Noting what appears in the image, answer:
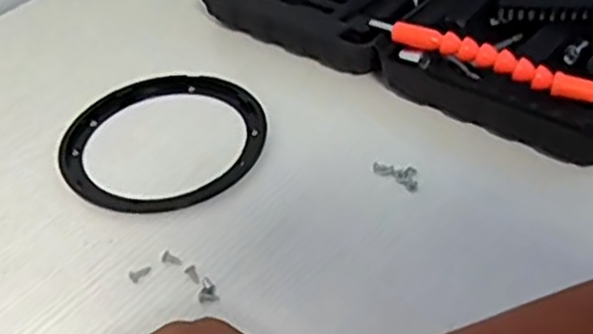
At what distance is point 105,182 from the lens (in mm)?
478

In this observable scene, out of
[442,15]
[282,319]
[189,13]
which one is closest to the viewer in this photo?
[282,319]

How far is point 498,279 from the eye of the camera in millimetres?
407

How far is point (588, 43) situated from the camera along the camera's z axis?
53.2 centimetres

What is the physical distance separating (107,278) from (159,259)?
0.097ft

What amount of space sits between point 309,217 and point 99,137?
0.553 feet

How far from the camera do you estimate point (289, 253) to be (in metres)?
0.415

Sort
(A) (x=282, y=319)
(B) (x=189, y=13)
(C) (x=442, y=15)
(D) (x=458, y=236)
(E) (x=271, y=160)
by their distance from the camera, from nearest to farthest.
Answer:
(A) (x=282, y=319), (D) (x=458, y=236), (E) (x=271, y=160), (C) (x=442, y=15), (B) (x=189, y=13)

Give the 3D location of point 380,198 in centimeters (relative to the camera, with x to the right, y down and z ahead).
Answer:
(5.1, 1.9, 44.4)

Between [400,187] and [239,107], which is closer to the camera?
[400,187]

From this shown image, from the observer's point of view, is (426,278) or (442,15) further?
(442,15)

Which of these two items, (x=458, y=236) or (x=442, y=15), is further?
(x=442, y=15)

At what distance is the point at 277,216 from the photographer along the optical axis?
1.436ft

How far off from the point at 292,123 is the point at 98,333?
190mm

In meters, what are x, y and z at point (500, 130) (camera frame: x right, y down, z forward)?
(0.133, -0.024, 0.474)

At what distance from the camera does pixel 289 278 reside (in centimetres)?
40.3

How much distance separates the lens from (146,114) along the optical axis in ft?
1.721

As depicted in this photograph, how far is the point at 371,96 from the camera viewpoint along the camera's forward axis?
0.527m

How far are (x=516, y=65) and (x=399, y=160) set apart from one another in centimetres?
9.8

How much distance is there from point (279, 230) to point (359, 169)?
0.230 feet

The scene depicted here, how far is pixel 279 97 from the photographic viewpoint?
0.522m

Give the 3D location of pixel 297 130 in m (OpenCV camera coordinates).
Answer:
(0.002, -0.024, 0.496)

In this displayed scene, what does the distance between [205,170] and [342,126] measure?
96 mm
